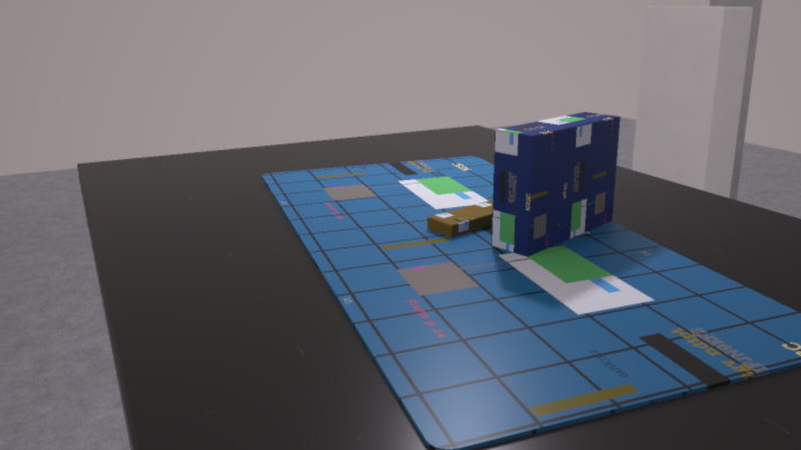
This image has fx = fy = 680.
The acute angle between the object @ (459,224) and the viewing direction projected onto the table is 51 degrees.
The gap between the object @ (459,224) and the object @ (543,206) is 3 cm.
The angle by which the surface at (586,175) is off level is 90 degrees.
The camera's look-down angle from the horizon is 18 degrees.
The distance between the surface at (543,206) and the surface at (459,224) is 8 cm.
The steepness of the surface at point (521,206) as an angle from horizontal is 90 degrees.
